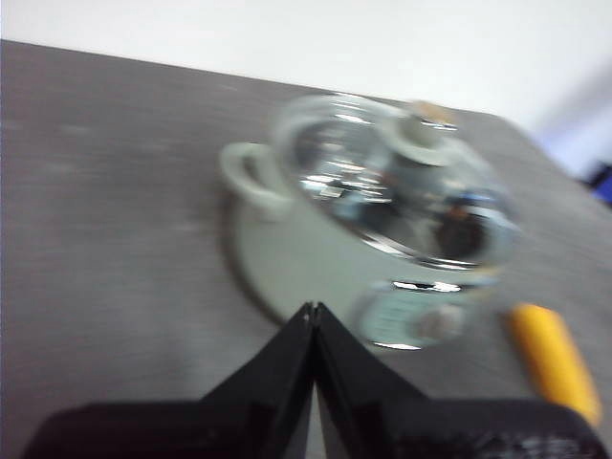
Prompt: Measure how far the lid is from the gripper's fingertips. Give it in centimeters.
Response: 26.7 centimetres

